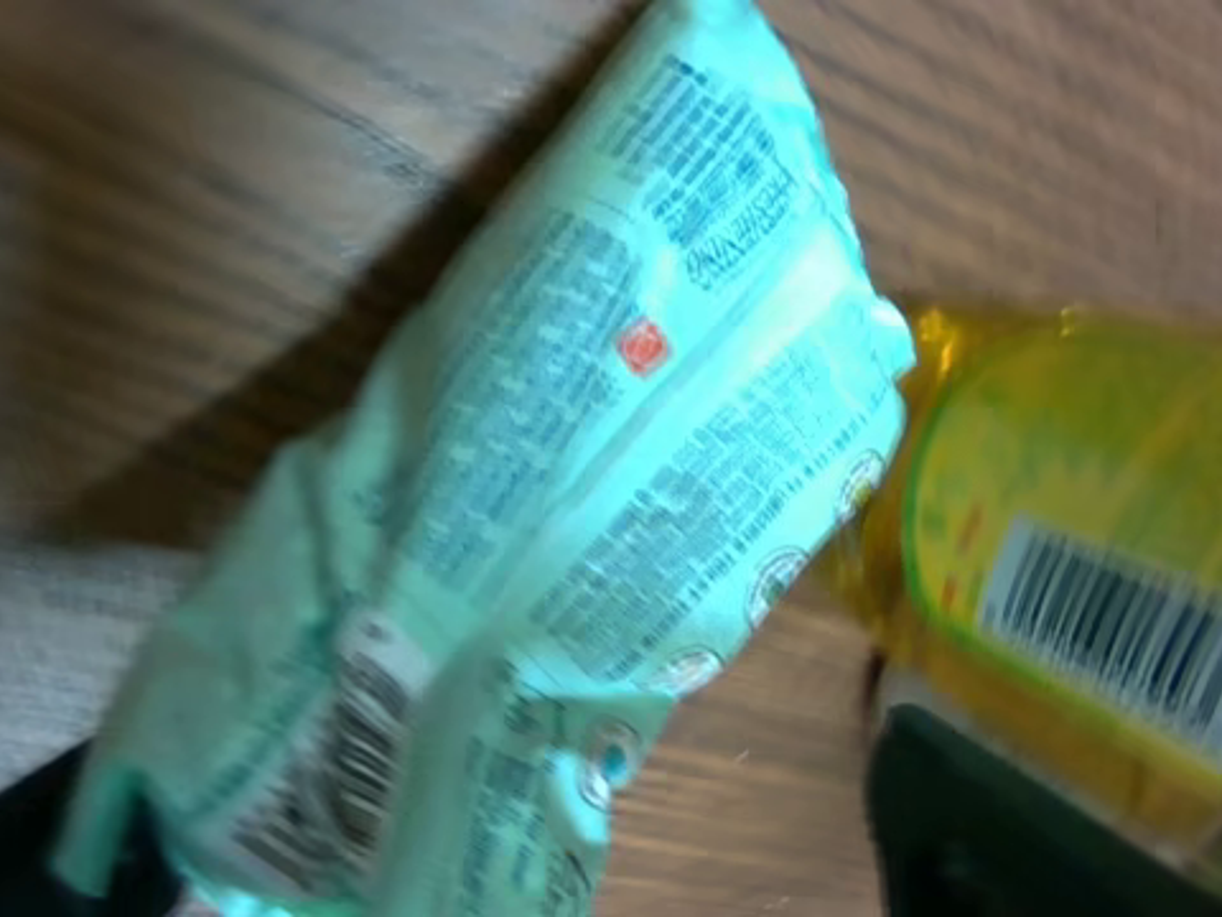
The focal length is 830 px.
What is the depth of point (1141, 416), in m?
0.102
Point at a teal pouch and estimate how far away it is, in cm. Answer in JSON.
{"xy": [507, 559], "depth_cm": 8.9}
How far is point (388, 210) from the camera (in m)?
0.115
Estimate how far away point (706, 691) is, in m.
0.160
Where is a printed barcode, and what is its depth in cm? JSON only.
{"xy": [1169, 645], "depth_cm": 9.0}
